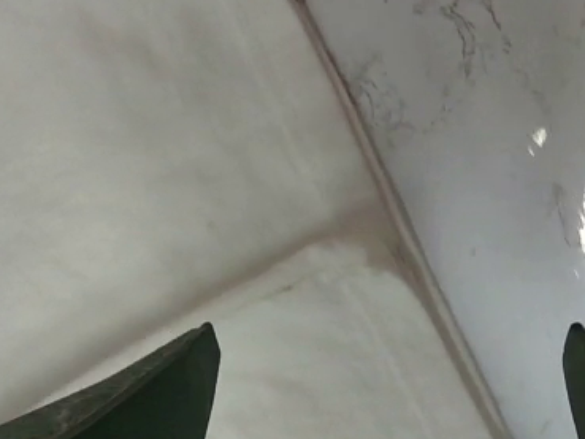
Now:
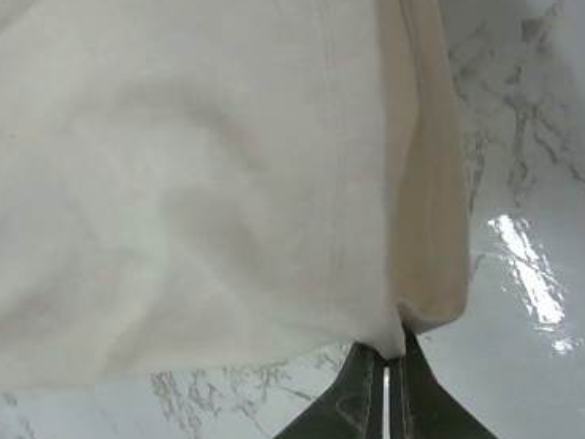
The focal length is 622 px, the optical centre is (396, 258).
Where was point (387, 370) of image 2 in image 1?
on the gripper
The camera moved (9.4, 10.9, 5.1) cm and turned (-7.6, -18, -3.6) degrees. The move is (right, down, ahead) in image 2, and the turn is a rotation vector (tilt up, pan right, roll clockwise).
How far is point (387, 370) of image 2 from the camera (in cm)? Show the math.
In image 1: it moves with the camera, so can't triangulate
Estimated depth ≈ 11.6 cm
